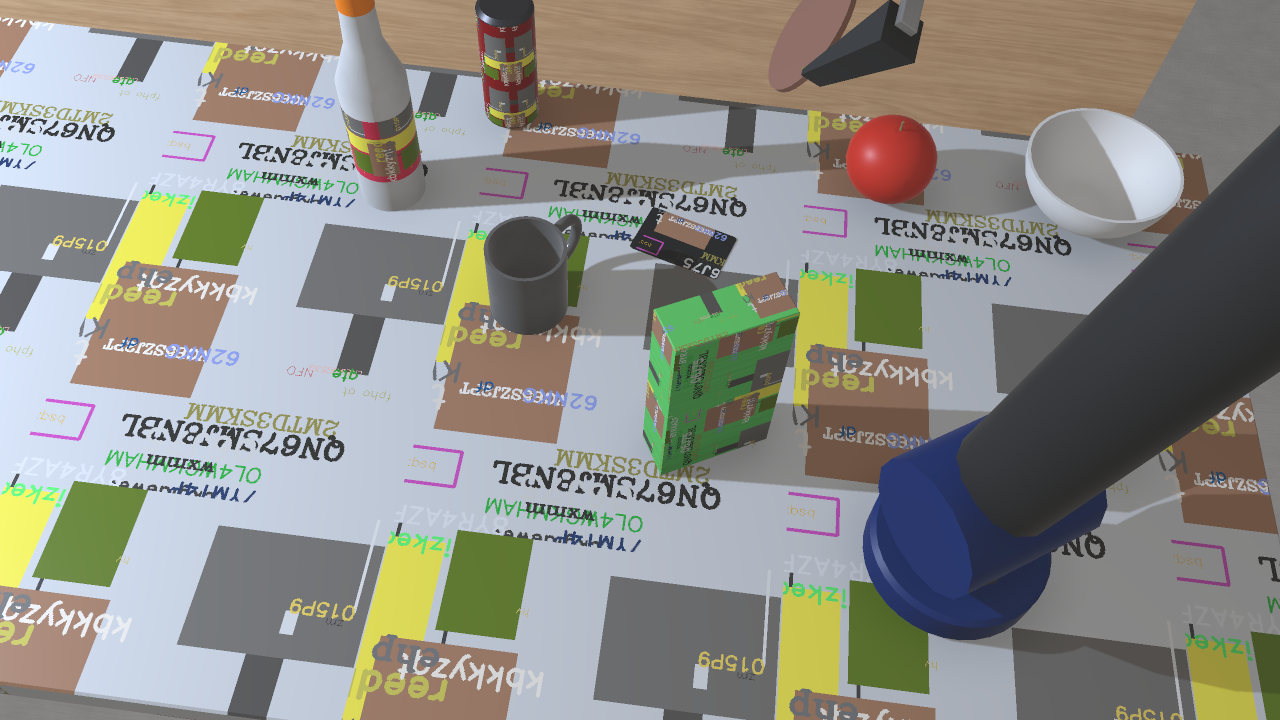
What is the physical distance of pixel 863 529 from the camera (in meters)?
0.904

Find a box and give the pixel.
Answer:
(716,370)

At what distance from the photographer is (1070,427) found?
2.046ft

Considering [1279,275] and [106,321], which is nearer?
[1279,275]

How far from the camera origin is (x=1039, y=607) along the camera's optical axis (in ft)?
2.868

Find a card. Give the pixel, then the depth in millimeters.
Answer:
(683,243), 1054 millimeters

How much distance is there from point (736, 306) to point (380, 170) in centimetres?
39.3

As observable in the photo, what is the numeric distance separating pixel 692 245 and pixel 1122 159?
0.429 metres

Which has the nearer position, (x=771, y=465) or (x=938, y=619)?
(x=938, y=619)

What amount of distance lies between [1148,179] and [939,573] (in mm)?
513

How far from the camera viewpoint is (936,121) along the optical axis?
1414 mm

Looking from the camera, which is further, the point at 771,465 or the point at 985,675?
the point at 771,465

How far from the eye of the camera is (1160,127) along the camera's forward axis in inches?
90.09

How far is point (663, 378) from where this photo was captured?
0.823 metres

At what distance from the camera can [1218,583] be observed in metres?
0.891

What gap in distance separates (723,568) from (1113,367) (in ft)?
1.269

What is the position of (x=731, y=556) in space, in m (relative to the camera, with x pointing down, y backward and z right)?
(0.152, -0.887, 0.071)

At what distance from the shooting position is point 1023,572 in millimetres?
852

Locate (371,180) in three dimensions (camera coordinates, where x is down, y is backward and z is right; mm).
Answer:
(-162, -1029, -242)
